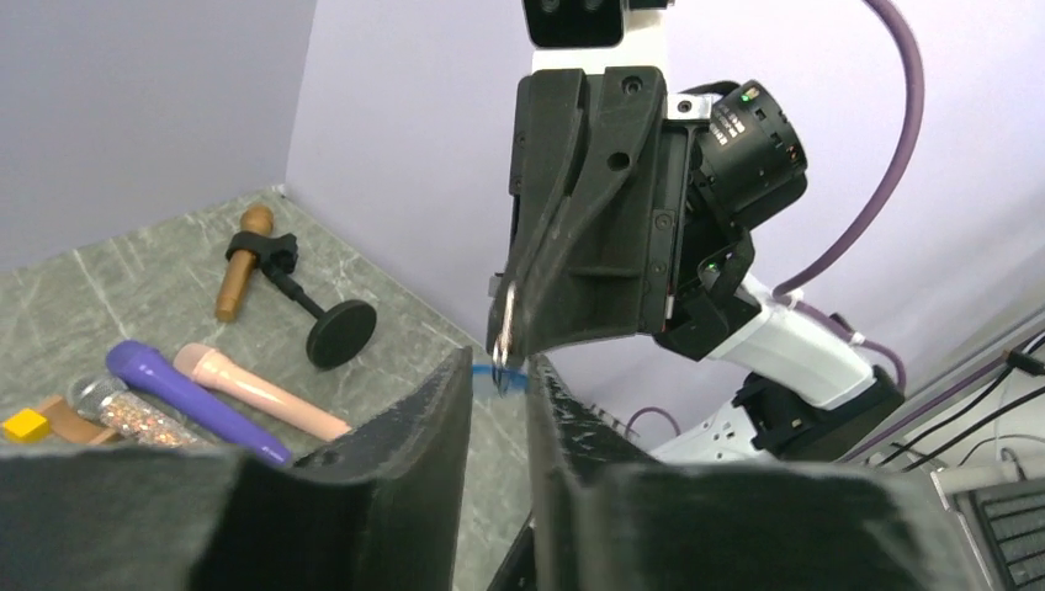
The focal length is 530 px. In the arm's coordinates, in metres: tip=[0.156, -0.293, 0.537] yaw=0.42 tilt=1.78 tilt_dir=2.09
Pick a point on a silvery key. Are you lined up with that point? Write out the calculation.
Silvery key: pixel (508, 323)
Spot straight below the gripper: (499, 361)
Gap right in the image: about -0.002 m
Gap up in the image: about 0.004 m
Image right, in the arm's axes = (cos(yaw), sin(yaw)) = (cos(0.42), sin(0.42)) = (0.913, 0.408)
Image up, in the arm's axes = (-sin(yaw), cos(yaw)) = (-0.408, 0.913)
Move = gap right * image right + gap up * image up = -0.002 * (0.913, 0.408) + 0.004 * (-0.408, 0.913) = (-0.003, 0.003) m
Target = tip + move = (0.156, -0.293) + (-0.003, 0.003) = (0.153, -0.290) m
Length of the move = sqrt((-0.003)^2 + 0.003^2) = 0.004 m
Lined up (within 0.02 m)? 0.004 < 0.02, so yes
